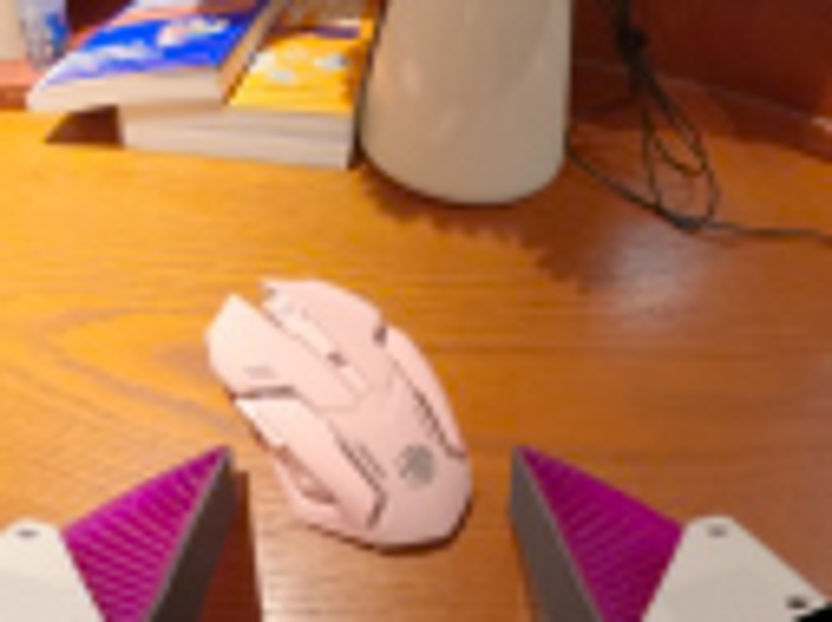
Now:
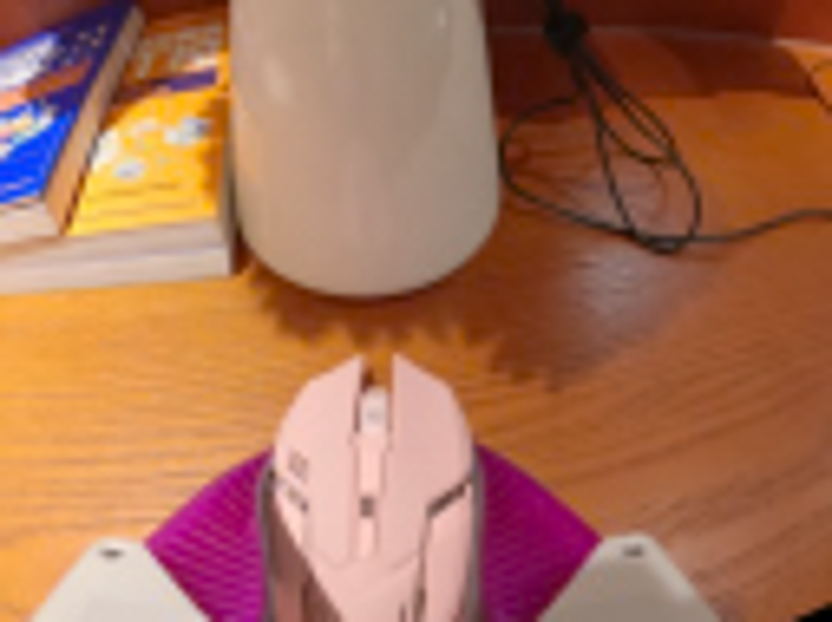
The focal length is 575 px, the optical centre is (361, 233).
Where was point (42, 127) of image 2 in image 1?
[215, 31]
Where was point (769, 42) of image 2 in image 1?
[809, 118]
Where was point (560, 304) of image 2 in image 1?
[596, 240]
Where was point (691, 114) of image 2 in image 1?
[727, 149]
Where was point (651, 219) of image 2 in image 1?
[678, 205]
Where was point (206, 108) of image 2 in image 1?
[347, 51]
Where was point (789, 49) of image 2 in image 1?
[826, 127]
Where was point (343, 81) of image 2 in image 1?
[472, 25]
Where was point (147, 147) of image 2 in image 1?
[298, 66]
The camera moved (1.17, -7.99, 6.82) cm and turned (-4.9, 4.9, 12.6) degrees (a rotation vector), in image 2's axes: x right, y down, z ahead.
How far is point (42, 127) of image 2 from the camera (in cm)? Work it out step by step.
In image 1: (215, 31)
Lens distortion: too large to triangulate
Depth ≈ 26.2 cm
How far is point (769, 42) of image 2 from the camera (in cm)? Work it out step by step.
In image 1: (809, 118)
Lens distortion: too large to triangulate
Depth ≈ 41.4 cm
